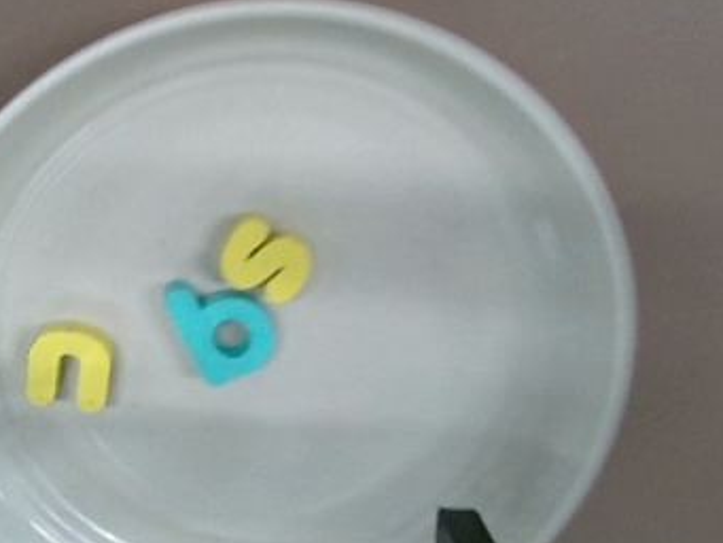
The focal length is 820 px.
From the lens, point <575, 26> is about 23.2 centimeters away.
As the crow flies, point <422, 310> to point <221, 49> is 9.5 centimeters.
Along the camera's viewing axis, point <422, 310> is 24.3 centimeters out.
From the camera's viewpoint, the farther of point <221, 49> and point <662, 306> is point <662, 306>.
